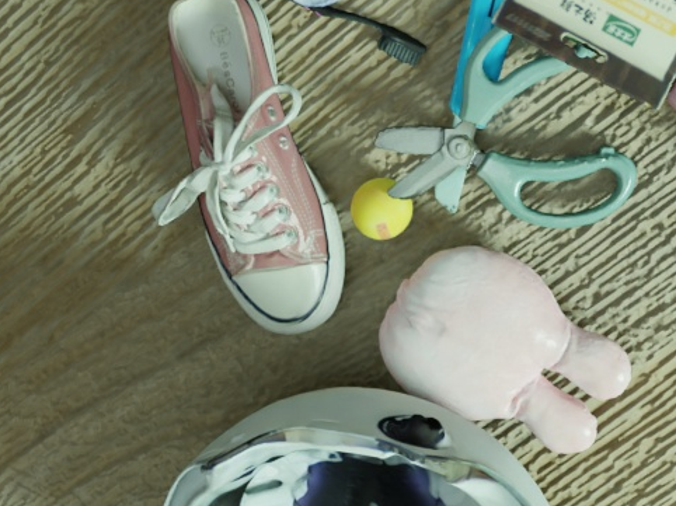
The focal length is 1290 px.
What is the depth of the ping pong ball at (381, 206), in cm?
84.0
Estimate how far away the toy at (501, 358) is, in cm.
83.5
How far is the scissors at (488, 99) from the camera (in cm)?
81.9
